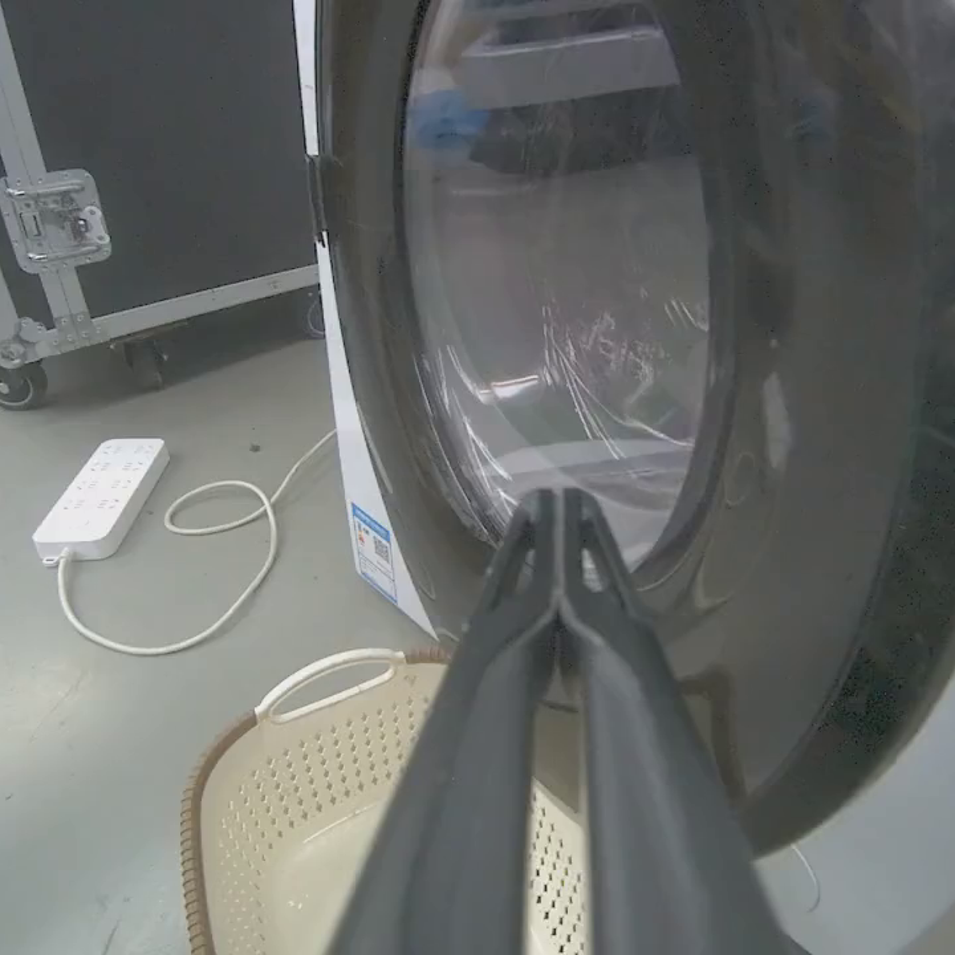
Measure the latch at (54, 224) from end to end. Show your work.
Real size: about 12.0 cm
Edges: (42, 177), (66, 267)
Apparent size = sqrt((66 - 42)^2 + (267 - 177)^2) = 93 px
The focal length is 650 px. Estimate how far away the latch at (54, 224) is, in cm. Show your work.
Distance = focal length * real size / apparent size = 650 * 12.0 / 93 = 83.9 cm
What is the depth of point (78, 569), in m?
0.789
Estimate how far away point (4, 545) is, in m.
0.810
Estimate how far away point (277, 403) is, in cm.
114.8
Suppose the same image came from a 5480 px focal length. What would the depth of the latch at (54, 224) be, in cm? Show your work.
Distance = focal length * real size / apparent size = 5480 * 12.0 / 93 = 707.1 cm
